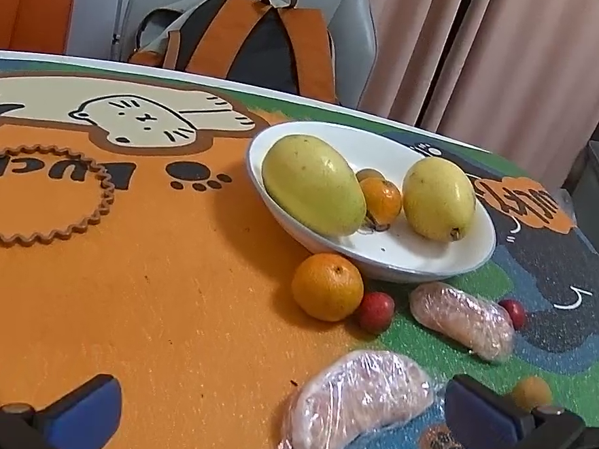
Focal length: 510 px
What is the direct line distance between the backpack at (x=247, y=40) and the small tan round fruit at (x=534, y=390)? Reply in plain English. The distance is about 725 mm.
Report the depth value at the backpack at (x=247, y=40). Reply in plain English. Maybe 804 mm.
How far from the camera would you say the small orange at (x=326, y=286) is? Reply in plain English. It's 295 mm away.
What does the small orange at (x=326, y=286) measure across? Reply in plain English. The small orange at (x=326, y=286): about 43 mm.
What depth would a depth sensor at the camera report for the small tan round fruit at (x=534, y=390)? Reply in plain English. About 283 mm from the camera.
